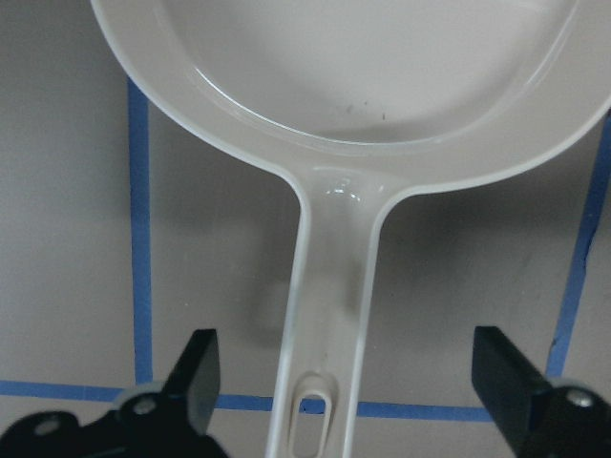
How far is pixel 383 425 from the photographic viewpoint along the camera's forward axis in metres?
0.267

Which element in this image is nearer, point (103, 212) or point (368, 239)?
point (368, 239)

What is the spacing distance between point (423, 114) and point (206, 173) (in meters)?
0.113

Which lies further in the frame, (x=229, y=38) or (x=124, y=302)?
(x=124, y=302)

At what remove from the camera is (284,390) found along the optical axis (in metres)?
0.168

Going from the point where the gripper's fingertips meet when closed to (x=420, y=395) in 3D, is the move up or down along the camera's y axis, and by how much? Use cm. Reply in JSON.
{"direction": "down", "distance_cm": 6.0}

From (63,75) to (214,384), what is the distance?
17.1 centimetres

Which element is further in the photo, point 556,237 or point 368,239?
point 556,237

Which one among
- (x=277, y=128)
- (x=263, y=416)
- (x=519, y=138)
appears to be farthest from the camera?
(x=263, y=416)

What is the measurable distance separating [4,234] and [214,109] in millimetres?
135

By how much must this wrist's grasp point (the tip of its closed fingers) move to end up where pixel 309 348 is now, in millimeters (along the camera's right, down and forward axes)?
(-13, 8, 13)

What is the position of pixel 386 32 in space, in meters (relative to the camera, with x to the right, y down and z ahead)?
(0.035, -0.093, 0.212)

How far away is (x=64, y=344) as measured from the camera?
0.251 m

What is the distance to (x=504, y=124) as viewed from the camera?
0.212 m

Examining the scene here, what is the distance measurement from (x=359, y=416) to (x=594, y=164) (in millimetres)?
191

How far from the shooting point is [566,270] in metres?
0.245

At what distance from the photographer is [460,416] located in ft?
0.875

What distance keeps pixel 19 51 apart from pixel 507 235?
10.34 inches

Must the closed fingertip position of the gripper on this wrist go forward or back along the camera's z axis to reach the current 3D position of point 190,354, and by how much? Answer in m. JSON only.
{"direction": "back", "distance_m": 0.034}

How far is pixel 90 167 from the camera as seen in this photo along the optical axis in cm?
22.7

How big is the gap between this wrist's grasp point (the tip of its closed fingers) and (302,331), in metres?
0.020

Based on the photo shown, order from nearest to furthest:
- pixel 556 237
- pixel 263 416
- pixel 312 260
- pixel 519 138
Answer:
1. pixel 312 260
2. pixel 519 138
3. pixel 556 237
4. pixel 263 416

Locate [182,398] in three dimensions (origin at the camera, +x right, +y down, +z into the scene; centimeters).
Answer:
(-3.2, 4.2, 10.9)

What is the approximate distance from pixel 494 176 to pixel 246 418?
0.195 m

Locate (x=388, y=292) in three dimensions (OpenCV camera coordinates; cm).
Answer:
(4.1, 3.6, 24.7)

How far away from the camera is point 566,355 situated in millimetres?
258

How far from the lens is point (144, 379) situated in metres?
0.257
